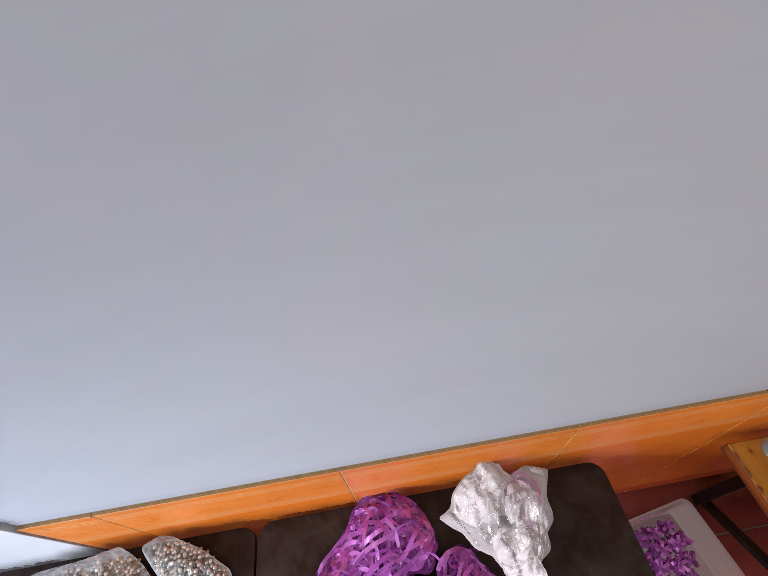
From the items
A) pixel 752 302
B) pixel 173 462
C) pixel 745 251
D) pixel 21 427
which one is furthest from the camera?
pixel 173 462

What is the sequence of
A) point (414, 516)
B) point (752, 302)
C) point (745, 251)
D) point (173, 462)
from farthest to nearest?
1. point (414, 516)
2. point (173, 462)
3. point (752, 302)
4. point (745, 251)

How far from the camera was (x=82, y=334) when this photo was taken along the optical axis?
12.92 inches

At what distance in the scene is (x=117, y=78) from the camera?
191 mm

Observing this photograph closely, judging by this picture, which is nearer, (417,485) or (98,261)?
(98,261)

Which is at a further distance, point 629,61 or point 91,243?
point 91,243

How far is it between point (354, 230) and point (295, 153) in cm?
7.2

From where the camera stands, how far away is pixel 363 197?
266 mm

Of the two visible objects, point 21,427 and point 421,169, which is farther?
point 21,427

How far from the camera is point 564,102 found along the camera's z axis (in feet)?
0.773

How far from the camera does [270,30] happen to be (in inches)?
7.29

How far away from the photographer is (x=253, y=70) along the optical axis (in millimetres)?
197

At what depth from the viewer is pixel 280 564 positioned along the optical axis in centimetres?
80.6

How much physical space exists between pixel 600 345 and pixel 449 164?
36.0 centimetres

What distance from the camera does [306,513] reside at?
89.7cm

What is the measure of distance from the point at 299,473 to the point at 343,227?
56.7 centimetres

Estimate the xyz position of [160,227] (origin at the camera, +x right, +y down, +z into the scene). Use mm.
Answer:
(-148, -40, 259)

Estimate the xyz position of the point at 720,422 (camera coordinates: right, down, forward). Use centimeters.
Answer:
(71.8, 28.7, 83.9)

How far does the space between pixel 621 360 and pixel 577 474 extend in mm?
475

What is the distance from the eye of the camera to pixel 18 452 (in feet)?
1.548

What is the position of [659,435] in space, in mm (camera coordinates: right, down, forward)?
(592, 317, 845)

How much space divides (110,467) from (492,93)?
0.657 meters

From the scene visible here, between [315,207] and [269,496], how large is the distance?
681 mm
